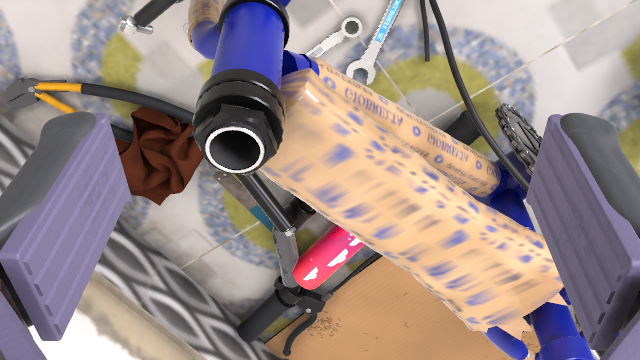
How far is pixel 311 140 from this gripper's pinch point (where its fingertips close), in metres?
0.17

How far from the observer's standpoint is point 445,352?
0.85 m

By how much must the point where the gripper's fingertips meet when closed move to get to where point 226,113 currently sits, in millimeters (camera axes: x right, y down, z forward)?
(-41, -22, 111)

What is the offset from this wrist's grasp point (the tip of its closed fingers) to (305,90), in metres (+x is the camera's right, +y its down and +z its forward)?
(-0.009, -0.038, 0.152)

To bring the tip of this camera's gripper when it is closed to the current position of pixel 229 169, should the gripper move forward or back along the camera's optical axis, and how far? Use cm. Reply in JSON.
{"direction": "forward", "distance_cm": 12.6}

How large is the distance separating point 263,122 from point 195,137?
1.22 inches

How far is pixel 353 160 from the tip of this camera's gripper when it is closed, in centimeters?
17.6

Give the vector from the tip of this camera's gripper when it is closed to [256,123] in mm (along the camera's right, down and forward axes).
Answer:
(-29, -18, 113)

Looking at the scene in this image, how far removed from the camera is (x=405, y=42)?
0.59 m

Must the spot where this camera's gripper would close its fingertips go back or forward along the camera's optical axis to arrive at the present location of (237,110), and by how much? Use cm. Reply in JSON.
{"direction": "forward", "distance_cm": 11.4}

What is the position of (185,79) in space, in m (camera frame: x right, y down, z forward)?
(-0.147, -0.110, 0.639)

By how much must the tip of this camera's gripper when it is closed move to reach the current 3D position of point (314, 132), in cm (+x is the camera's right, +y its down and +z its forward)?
(-0.4, -1.9, 16.4)

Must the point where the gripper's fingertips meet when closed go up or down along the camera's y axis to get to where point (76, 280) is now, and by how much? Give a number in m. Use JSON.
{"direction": "down", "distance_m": 0.026}

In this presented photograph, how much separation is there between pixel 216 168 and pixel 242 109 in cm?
3.1

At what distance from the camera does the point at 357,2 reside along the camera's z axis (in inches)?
22.63

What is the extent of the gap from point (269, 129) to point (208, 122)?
0.03m

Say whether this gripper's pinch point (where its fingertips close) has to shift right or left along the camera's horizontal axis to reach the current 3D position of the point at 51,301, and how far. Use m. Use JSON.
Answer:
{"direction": "left", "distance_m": 0.050}

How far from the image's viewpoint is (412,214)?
33.9 cm

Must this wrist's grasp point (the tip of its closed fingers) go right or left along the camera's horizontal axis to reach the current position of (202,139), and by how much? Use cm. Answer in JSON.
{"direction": "left", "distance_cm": 5.3}

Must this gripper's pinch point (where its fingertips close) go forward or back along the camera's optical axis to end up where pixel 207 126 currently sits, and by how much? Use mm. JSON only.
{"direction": "forward", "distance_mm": 114}
